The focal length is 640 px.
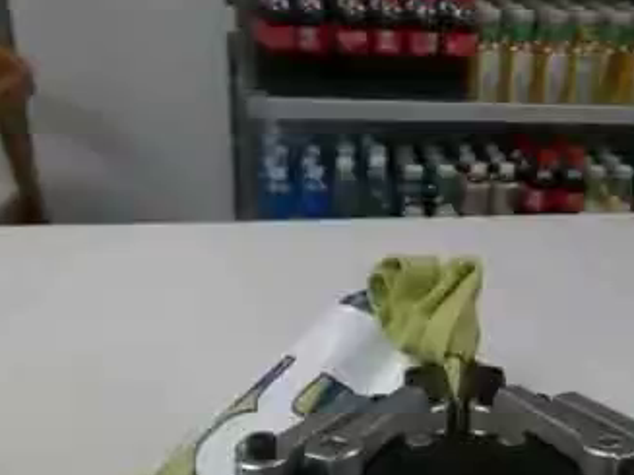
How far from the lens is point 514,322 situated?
467 millimetres

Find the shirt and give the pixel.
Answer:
(429, 305)

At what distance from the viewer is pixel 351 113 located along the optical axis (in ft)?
4.26

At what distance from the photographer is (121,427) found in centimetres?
38.4

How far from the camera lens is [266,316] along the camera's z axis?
48.3 centimetres

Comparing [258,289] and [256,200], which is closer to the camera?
[258,289]

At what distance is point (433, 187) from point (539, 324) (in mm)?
979

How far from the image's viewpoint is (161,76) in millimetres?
1830

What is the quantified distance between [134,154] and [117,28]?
352 millimetres

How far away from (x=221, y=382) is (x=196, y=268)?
5.99 inches

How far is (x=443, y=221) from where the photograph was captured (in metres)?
0.63

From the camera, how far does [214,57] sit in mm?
1797

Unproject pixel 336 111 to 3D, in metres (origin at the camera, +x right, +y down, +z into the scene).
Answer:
(0.042, -0.255, 1.298)

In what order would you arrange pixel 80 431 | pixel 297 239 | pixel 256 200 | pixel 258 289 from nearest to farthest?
pixel 80 431, pixel 258 289, pixel 297 239, pixel 256 200

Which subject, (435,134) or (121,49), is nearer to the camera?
(435,134)

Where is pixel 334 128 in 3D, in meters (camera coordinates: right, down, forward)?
(0.046, -0.261, 1.543)

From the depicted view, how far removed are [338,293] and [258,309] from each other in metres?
0.06

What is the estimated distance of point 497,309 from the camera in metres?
0.48
